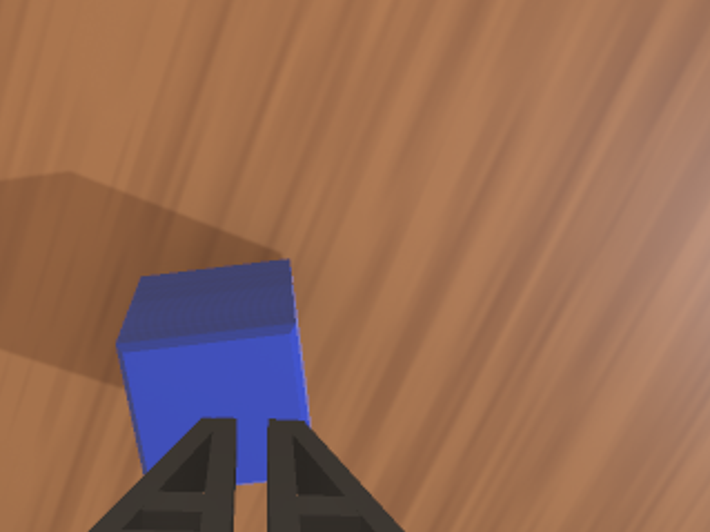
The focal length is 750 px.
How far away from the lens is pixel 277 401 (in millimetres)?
154

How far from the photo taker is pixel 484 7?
16.4 centimetres

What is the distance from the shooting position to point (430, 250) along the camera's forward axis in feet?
0.605

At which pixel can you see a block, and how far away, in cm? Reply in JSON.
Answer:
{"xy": [214, 359], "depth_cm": 14.9}

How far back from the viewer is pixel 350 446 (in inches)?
8.00

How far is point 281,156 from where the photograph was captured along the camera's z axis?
17.1 cm

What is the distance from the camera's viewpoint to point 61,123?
162mm

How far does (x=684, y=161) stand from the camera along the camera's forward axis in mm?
183

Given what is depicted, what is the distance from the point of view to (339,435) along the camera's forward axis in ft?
0.662
